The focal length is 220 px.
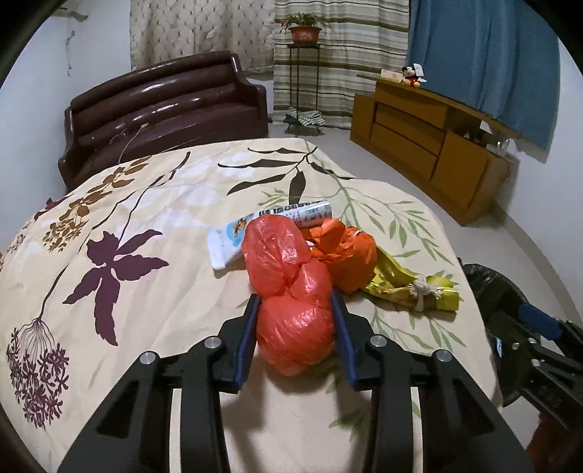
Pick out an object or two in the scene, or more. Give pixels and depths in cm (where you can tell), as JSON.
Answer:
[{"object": "red plastic bag", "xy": [292, 291], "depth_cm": 10.9}, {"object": "orange bag", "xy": [346, 251], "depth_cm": 13.1}, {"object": "tube", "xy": [294, 214]}, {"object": "floral bedspread", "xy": [146, 226], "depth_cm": 19.6}, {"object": "yellow wrapper", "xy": [412, 287], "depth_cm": 12.8}]

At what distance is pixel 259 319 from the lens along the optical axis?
0.104 metres

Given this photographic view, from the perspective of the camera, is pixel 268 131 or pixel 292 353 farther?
pixel 268 131

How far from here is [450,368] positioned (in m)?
0.055

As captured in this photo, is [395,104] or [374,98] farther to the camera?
[374,98]

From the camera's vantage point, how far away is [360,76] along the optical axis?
1.486 m

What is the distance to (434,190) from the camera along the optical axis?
1244 mm

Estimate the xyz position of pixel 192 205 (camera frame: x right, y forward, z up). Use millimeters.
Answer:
(-108, 218, 42)

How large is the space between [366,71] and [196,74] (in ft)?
5.527

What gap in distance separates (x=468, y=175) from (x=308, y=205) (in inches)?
51.36

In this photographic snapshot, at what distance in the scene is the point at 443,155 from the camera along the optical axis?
1.072 meters

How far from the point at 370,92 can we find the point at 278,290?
2422mm

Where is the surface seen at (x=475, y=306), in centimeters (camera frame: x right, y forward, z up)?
(14.9, 13.5, -5.1)

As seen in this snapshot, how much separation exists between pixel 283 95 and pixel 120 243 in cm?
244.7

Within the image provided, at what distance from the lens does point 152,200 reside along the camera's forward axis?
0.741ft

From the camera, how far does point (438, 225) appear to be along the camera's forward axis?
20.6 cm

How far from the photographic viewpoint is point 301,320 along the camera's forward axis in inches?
3.80

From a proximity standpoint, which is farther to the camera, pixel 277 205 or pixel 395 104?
pixel 395 104
